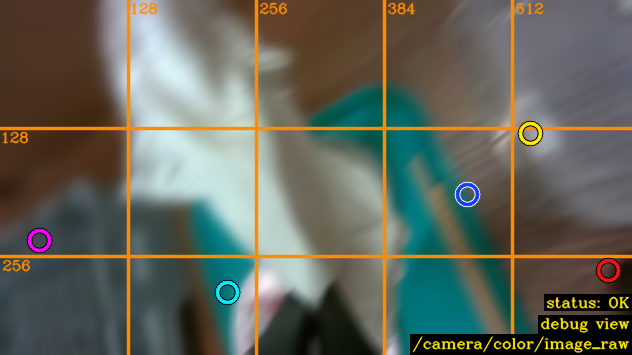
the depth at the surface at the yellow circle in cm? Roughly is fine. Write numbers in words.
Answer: twenty-six centimetres
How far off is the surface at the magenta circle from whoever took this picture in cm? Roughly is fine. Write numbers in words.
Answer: forty-six centimetres
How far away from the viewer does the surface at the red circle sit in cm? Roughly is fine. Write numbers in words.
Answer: twenty-three centimetres
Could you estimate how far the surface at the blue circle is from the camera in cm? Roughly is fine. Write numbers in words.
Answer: twenty-eight centimetres
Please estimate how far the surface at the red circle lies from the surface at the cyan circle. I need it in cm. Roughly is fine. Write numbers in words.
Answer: thirty-seven centimetres
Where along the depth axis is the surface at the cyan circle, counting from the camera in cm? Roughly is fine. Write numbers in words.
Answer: thirty-nine centimetres
